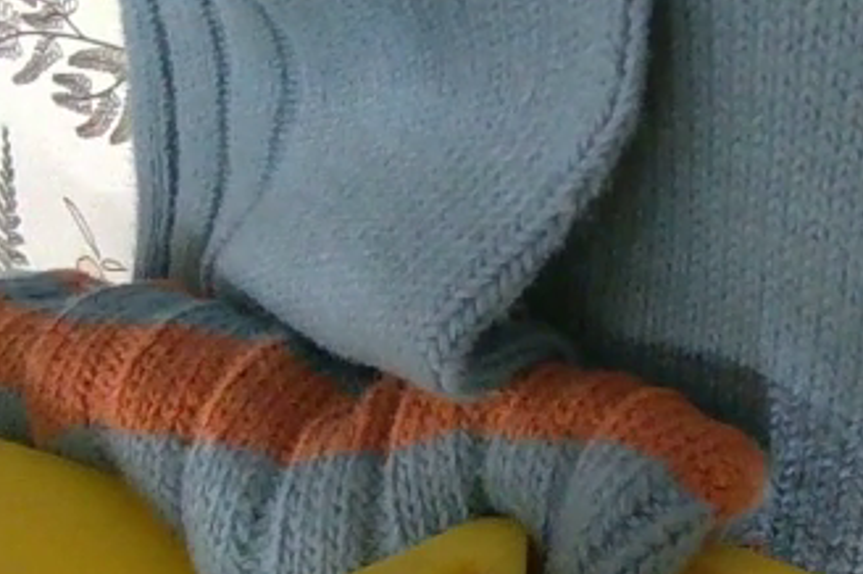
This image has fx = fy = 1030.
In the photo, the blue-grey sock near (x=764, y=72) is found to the right of the gripper.
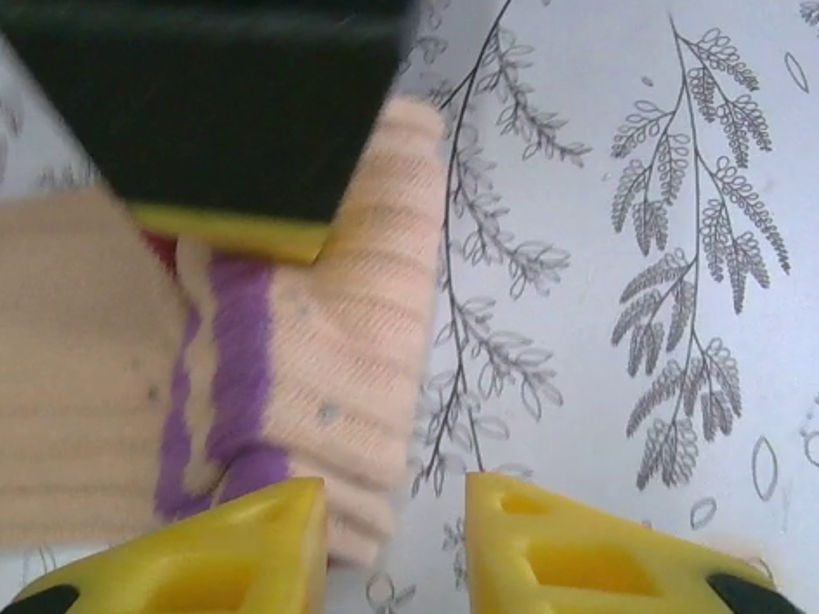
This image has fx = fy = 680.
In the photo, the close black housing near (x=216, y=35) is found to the left of the gripper.
